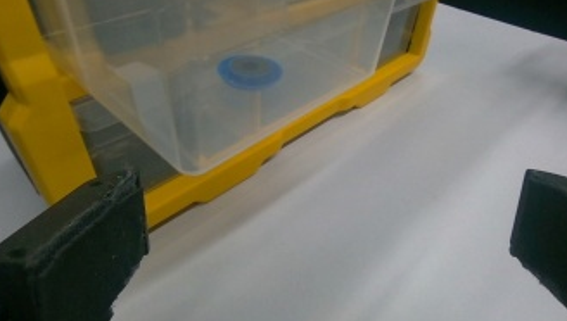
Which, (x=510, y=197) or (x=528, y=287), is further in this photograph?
(x=510, y=197)

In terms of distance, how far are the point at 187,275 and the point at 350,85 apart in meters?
0.150

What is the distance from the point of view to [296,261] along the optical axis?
0.795 ft

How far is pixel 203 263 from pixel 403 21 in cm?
31.6

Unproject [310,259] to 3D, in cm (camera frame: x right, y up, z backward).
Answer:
(1.8, -6.5, -24.4)

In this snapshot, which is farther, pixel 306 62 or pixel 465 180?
pixel 465 180

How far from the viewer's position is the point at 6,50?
0.484 ft

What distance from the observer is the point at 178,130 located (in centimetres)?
12.2

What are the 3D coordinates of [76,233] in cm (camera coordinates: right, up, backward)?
(-3.5, -1.2, -6.5)

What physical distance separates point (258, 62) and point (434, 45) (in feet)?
1.539

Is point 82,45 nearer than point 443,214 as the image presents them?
Yes

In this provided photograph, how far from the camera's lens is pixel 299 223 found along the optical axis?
266 mm

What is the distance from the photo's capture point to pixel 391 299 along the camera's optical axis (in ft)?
0.736

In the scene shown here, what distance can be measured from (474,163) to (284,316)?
21.9 centimetres

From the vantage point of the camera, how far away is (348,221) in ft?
0.882

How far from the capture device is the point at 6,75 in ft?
0.504

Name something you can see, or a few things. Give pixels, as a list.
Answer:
- small blue ring (249, 71)

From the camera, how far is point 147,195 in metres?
0.245
